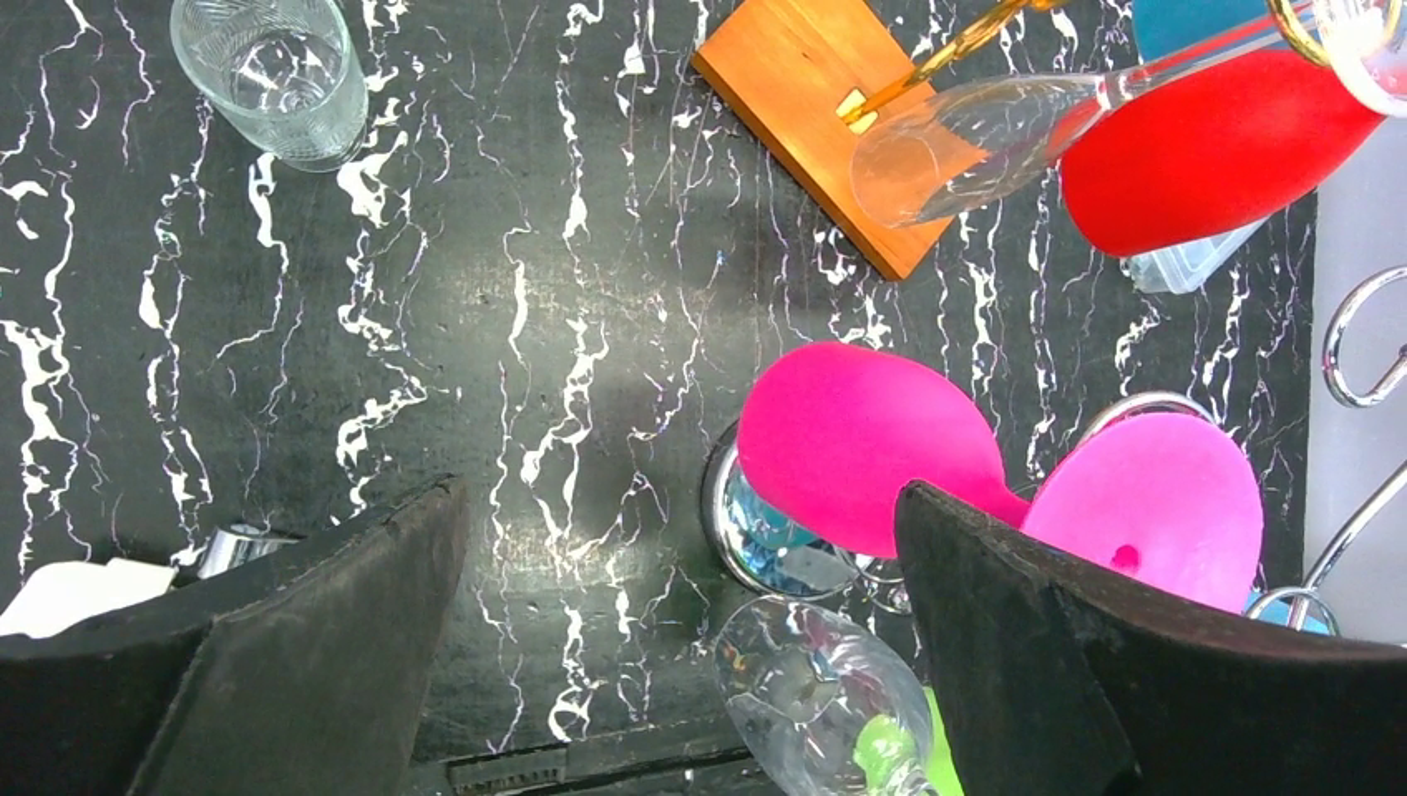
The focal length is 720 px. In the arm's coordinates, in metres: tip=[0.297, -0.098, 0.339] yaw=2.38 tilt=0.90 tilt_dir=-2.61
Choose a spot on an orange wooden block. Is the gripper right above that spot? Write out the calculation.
Orange wooden block: at (798, 50)
Going straight down, the gripper lands at: (515, 422)
Error right in the picture ≈ 0.183 m
Error up in the picture ≈ 0.250 m
Picture right, in the arm's axes = (cos(yaw), sin(yaw)) = (cos(2.38), sin(2.38)) = (-0.724, 0.690)
Picture up, in the arm's axes = (-sin(yaw), cos(yaw)) = (-0.690, -0.724)
Move = error right × picture right + error up × picture up = 0.183 × (-0.724, 0.690) + 0.250 × (-0.690, -0.724) = (-0.305, -0.055) m
Goal = tip + move = (0.297, -0.098) + (-0.305, -0.055) = (-0.008, -0.153) m
Distance to move = √((-0.305)² + (-0.055)²) = 0.310 m
Lined up (within 0.02 m)? 0.310 ≥ 0.02, so no
